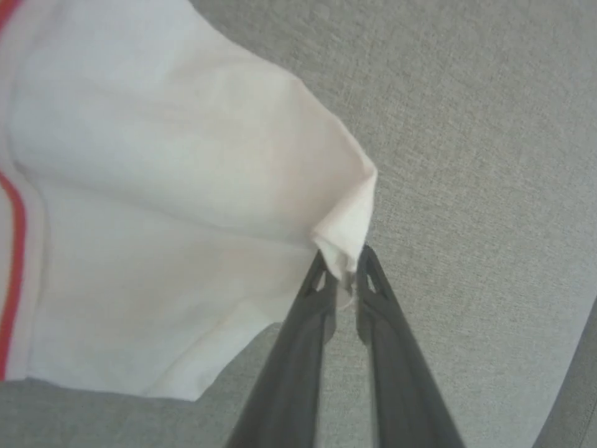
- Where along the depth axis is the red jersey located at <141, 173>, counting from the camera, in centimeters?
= 9.8
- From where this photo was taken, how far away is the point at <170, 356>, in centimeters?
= 11.5
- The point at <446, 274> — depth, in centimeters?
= 14.2
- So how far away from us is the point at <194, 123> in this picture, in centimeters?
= 9.9
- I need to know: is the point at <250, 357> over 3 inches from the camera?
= yes
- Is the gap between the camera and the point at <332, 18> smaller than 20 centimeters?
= yes
